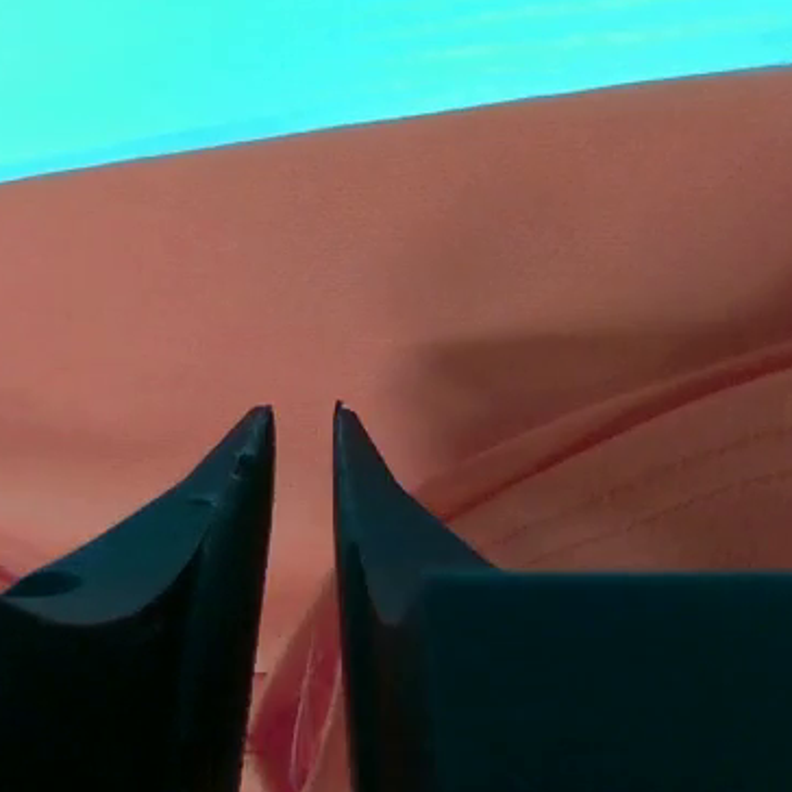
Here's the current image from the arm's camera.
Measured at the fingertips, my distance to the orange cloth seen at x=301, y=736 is 5 centimetres.
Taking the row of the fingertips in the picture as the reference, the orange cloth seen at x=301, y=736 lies below it.
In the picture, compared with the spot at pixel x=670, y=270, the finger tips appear lower.
